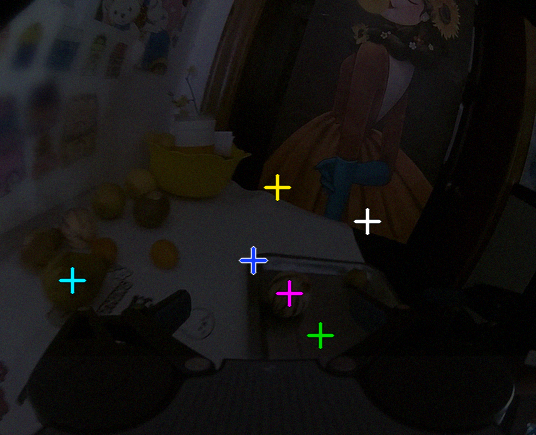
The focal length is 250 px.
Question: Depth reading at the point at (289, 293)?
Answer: 9.7 inches

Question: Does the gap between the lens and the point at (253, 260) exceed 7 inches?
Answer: Yep

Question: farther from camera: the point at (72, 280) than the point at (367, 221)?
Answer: Nope

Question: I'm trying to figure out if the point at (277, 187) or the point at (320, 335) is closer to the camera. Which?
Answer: The point at (320, 335)

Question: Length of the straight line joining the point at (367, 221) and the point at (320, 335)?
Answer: 26.5 inches

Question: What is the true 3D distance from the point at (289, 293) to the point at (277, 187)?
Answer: 24.1 inches

